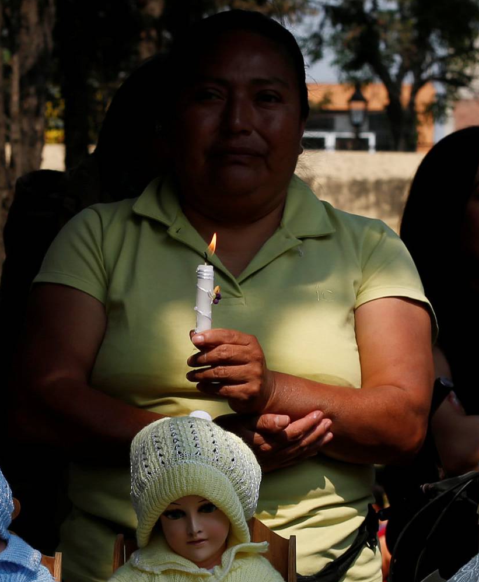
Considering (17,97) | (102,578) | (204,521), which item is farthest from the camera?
(17,97)

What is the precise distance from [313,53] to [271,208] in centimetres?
2577

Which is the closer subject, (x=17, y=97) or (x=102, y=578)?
(x=102, y=578)

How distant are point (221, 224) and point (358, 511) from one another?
0.72 meters

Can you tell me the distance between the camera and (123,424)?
124 inches

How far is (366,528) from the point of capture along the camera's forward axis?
3.39 meters

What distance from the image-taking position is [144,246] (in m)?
3.41

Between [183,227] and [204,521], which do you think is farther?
[183,227]

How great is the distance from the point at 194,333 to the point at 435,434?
93 cm

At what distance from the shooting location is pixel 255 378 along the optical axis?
3.03m

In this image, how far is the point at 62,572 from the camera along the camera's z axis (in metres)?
3.30

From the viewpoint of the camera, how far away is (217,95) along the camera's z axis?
3376 millimetres

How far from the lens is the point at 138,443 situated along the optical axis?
277 cm

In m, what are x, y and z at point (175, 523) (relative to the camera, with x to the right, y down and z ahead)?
(-0.12, 0.42, 2.72)

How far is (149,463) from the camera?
107 inches

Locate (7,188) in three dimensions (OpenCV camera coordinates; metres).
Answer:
(-2.13, -0.94, 13.90)

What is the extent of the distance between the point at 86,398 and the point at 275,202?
65cm

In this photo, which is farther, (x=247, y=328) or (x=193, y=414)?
(x=247, y=328)

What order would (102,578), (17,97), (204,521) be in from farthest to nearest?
(17,97) → (102,578) → (204,521)

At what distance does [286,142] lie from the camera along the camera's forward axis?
3388 millimetres

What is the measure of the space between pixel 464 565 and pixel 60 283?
109 centimetres

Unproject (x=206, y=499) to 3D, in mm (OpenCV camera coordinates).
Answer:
(-60, 379, 2713)

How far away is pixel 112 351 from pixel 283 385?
410 mm
